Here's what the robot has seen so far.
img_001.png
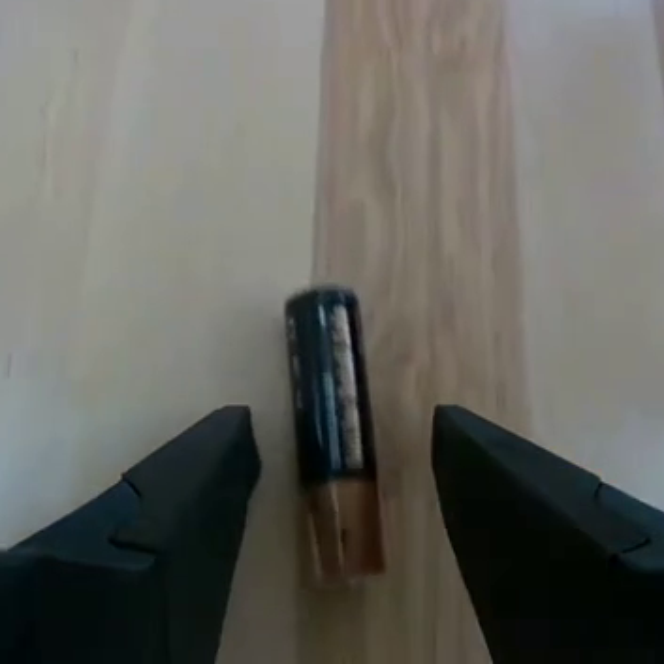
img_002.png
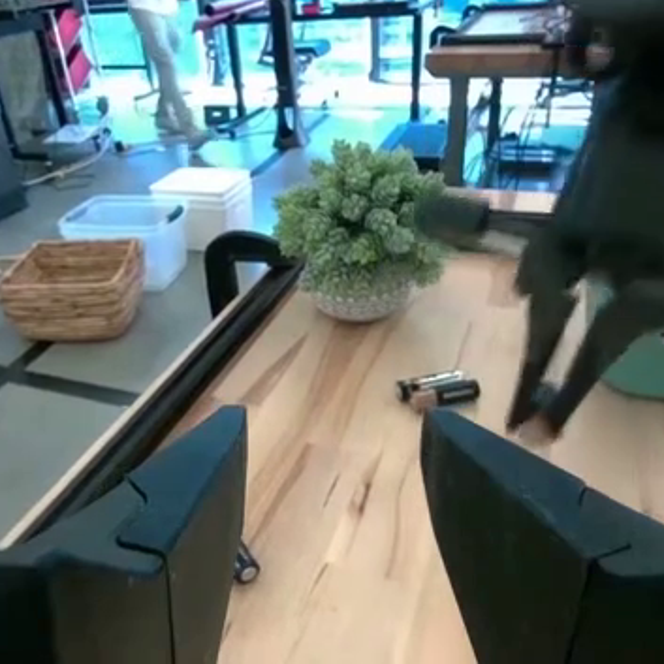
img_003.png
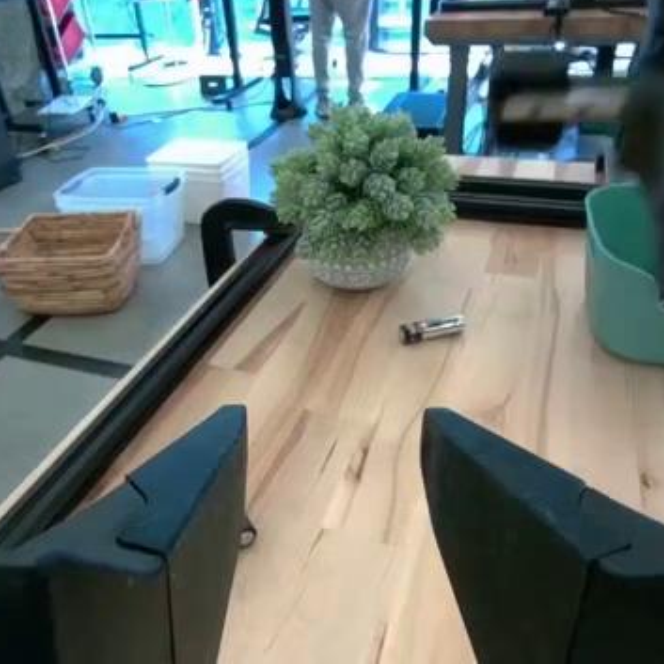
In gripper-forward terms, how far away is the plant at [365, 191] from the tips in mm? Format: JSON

{"answer_mm": 361}

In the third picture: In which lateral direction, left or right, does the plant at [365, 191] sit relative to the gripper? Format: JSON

{"answer": "right"}

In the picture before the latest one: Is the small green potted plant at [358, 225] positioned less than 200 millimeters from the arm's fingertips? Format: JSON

{"answer": false}

